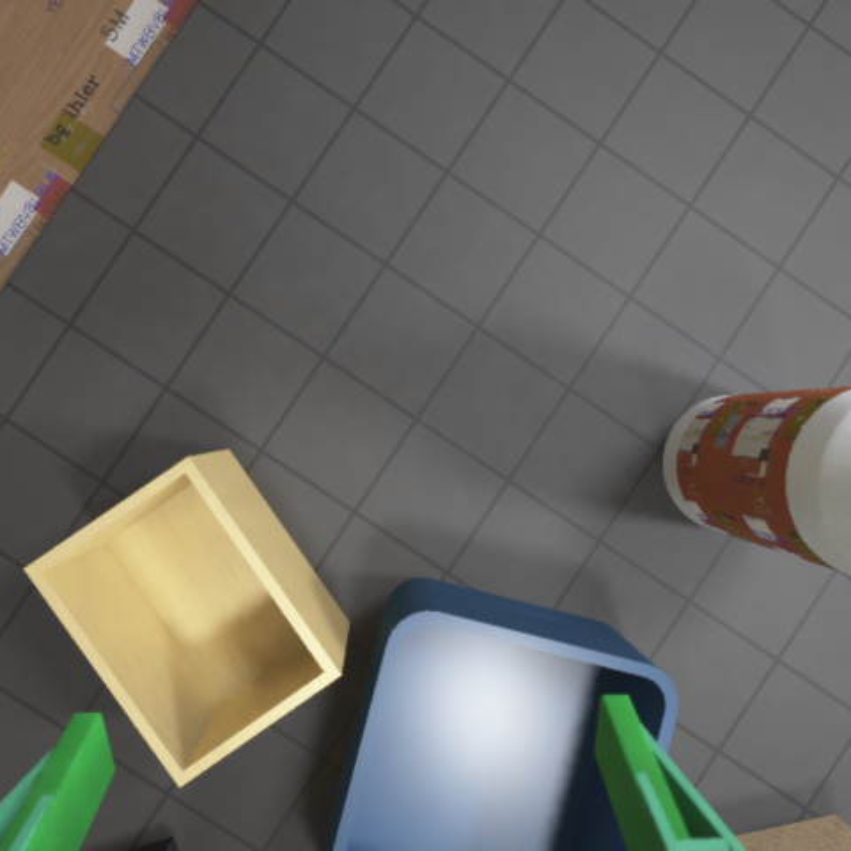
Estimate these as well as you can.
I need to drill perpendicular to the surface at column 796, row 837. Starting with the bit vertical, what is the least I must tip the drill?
90 degrees.
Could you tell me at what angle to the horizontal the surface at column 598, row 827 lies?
90 degrees.
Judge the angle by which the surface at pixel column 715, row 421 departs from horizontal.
90 degrees.
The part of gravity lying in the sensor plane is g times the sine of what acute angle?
4 degrees.
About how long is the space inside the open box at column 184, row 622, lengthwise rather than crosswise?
9 cm.
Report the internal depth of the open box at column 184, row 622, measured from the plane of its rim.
6 cm.
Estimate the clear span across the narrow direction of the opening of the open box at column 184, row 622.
6 cm.
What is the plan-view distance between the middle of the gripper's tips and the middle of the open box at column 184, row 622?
7 cm.
